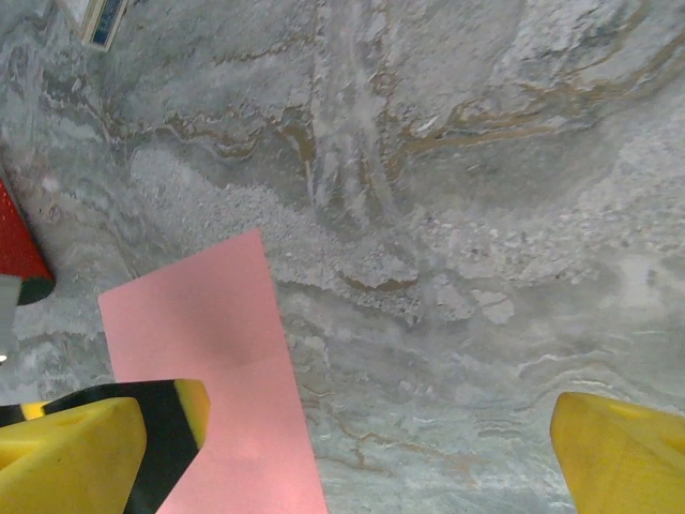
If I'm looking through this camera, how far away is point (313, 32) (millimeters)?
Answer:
Depth: 196 millimeters.
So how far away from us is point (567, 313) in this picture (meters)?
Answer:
Maybe 0.145 meters.
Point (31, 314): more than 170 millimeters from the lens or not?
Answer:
yes
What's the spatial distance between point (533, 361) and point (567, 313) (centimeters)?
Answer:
That's roughly 2.2 centimeters.
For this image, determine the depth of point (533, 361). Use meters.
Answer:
It's about 0.153 meters away.
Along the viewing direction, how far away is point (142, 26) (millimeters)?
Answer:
Point (142, 26) sits about 272 millimeters away.
